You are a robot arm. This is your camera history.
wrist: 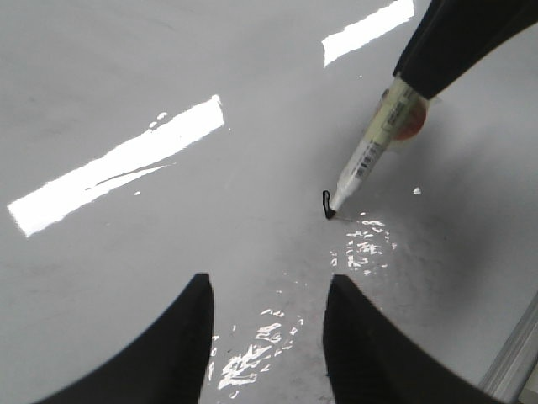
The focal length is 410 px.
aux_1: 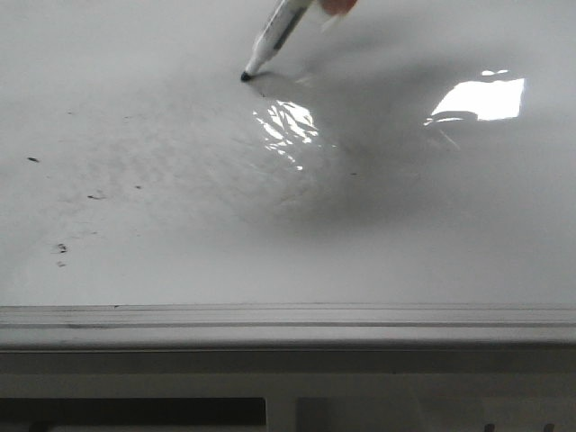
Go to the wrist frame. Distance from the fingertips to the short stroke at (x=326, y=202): sixteen centimetres.
